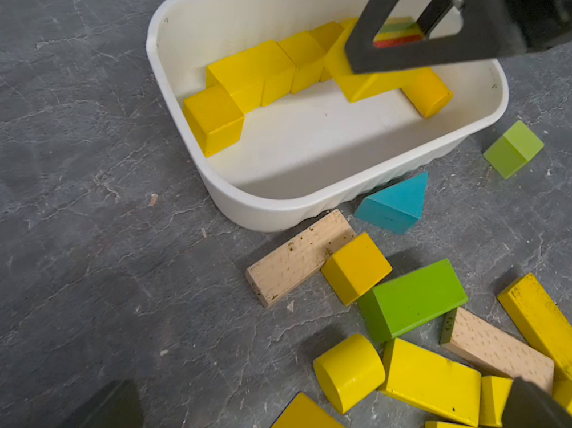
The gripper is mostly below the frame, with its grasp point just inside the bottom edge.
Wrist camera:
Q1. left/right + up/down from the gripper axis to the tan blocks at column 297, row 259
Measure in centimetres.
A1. 1.3 centimetres left, 5.9 centimetres down

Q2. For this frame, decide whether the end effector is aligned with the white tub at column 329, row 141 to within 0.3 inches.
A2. no

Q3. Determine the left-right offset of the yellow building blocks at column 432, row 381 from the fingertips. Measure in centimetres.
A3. 6.9 centimetres right

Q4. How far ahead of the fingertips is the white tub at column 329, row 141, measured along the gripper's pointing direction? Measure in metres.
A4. 0.225 metres

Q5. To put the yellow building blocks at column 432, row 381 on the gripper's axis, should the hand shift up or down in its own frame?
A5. down

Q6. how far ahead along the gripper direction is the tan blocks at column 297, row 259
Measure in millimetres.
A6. 135 millimetres

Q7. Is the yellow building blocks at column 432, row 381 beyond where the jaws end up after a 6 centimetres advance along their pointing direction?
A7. yes

